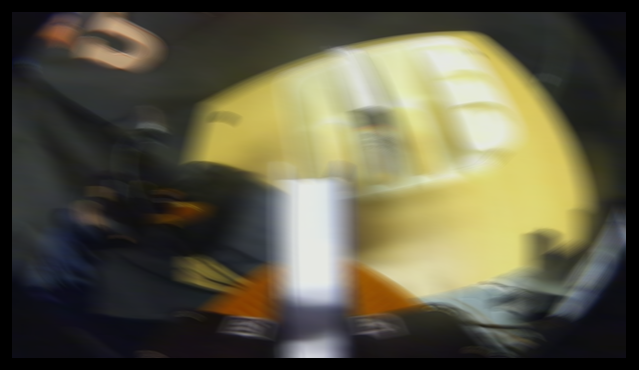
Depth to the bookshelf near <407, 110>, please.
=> Somewhere near 43 centimetres.
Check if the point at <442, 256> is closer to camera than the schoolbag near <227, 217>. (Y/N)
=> Y
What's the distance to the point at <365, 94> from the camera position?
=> 23 centimetres.
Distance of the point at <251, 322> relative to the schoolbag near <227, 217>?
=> 47 centimetres or so.
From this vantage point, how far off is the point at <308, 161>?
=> Looks like 39 centimetres.
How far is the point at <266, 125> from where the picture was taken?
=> That's 60 centimetres.
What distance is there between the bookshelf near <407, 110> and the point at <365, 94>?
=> About 26 centimetres, straight-line.
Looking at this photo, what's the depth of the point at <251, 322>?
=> About 7 centimetres.
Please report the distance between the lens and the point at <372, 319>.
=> 7 centimetres.
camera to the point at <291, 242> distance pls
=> Close to 11 centimetres.
